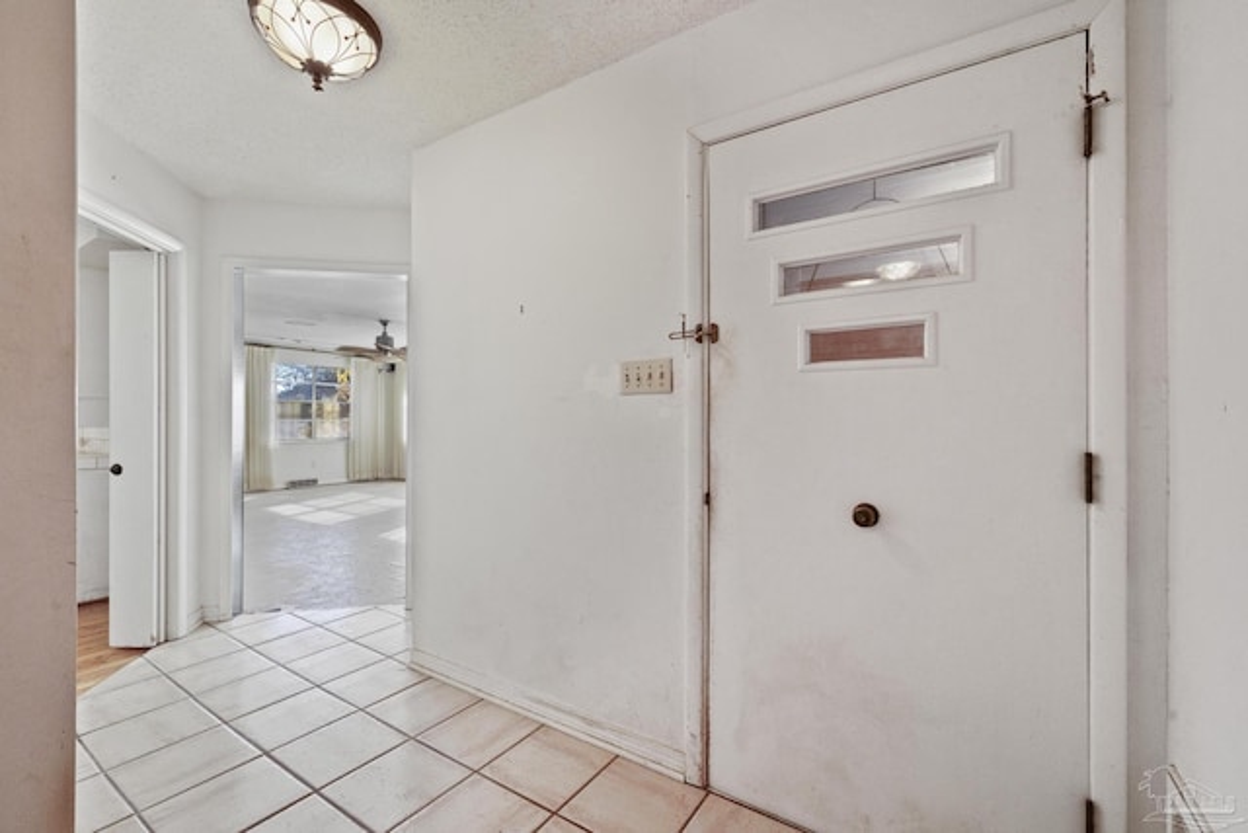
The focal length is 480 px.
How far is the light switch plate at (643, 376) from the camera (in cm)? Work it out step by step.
Edges: (620, 376), (673, 376)
True size ~ 19.0 cm
Size in the image = 673 - 620 = 53 px
Depth = focal length * true size / size in the image = 480 * 19.0 / 53 = 172.1 cm
